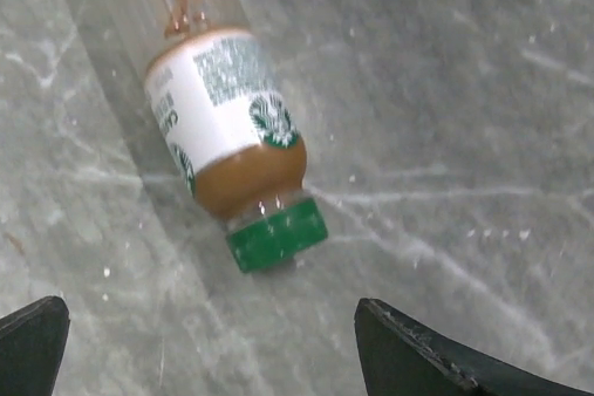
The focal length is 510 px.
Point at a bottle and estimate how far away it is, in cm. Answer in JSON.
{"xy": [230, 131], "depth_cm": 19.0}
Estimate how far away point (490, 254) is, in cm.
25.6
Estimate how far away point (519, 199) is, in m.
0.263
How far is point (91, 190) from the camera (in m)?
0.231
